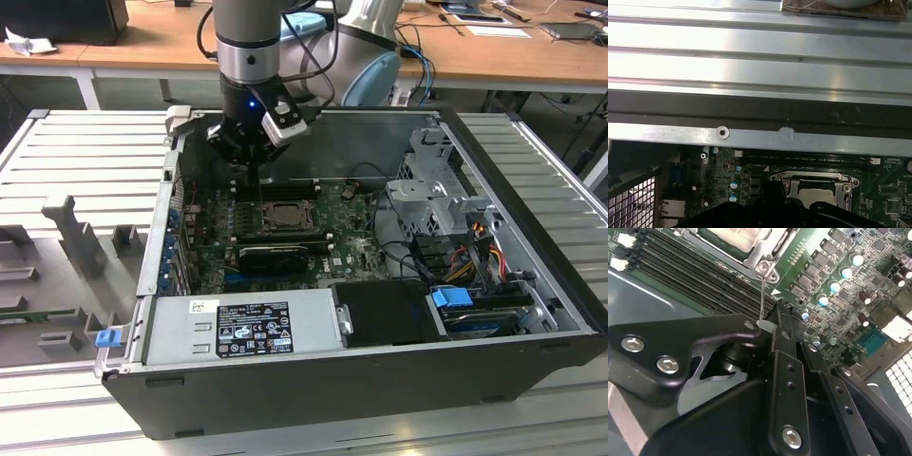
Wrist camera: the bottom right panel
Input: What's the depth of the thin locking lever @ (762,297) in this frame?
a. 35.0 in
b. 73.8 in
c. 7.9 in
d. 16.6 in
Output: c
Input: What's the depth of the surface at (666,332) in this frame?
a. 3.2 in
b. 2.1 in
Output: a
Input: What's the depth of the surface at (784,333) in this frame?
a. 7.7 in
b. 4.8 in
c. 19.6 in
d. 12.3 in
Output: b
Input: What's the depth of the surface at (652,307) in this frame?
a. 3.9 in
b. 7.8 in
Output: b
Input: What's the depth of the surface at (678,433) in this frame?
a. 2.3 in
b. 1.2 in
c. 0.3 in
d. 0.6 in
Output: a
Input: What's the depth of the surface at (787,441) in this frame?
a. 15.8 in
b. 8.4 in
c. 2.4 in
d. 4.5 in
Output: c
